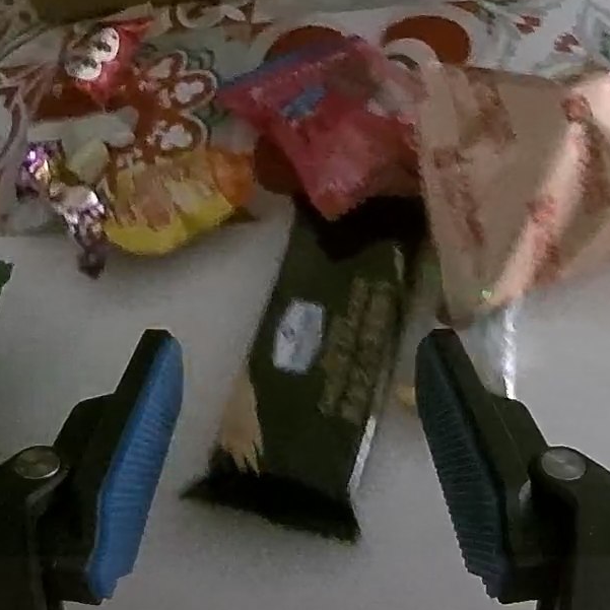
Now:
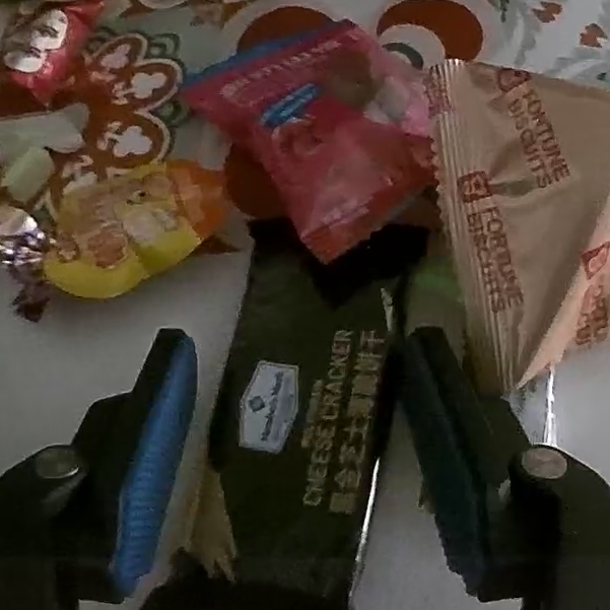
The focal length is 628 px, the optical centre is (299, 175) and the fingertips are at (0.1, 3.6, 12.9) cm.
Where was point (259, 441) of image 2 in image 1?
[289, 362]
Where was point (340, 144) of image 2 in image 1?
[344, 131]
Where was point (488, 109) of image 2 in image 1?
[458, 97]
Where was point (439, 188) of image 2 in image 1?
[420, 161]
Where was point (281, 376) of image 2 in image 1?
[309, 312]
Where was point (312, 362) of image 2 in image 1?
[333, 303]
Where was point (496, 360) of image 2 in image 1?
[464, 292]
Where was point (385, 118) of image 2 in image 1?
[382, 111]
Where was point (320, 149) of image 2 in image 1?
[328, 136]
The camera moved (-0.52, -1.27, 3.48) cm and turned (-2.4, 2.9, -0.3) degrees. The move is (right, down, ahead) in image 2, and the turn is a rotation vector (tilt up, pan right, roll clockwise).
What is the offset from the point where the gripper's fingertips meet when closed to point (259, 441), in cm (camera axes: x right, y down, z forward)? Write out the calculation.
Match in image 1: (289, 362)
Lens distortion: too large to triangulate
Estimated depth ~ 11.0 cm
Right of the camera ~ -0.7 cm
Down from the camera ~ 5.0 cm
From the fingertips = (right, down, depth) - fingertips = (-0.7, 5.0, 11.0) - (0.1, 3.6, 12.9) = (-0.8, 1.4, -1.9) cm
Between the fingers? yes
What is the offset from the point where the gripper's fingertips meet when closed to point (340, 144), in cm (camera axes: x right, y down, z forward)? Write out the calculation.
Match in image 1: (344, 131)
Lens distortion: small
With the camera's turn undone = (344, 131) rotated by (2.4, -2.9, 0.3) degrees = (313, 105)
Shift in y = 105 - 144 = -39 px
Pixels from centre = 105 - 175 = -70 px
Depth = (focal length * move down - pixels from centre * move ahead) / shift = (628 * (-1.27) - (-70) * 3.48) / (-39) = (-797.56 - (-243.6)) / (-39) = -553.96 / (-39) = 14.2 cm
Right of the camera = (x - centre x) * depth / focal length = (340 - 299) * 14.2 / 628 = 0.9 cm
Down from the camera = (y - centre y) * depth / focal length = (144 - 175) * 14.2 / 628 = -0.7 cm
From the fingertips = (right, down, depth) - fingertips = (0.9, -0.7, 14.2) - (0.1, 3.6, 12.9) = (0.8, -4.3, 1.3) cm
Between the fingers? no
